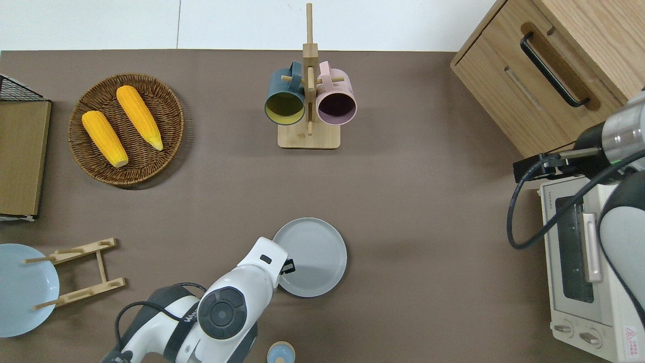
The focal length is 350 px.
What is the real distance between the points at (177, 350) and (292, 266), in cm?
28.5
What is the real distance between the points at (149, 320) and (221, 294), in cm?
12.7
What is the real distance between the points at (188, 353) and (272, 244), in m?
0.215
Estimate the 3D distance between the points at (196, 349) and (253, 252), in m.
0.180
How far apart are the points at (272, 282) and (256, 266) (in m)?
0.041
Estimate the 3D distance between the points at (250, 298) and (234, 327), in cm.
4.4
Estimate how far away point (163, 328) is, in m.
0.520
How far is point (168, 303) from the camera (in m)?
0.539
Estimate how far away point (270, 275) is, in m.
0.625
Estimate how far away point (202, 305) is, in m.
0.489
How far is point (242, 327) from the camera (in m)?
0.486
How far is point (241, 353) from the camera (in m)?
0.528
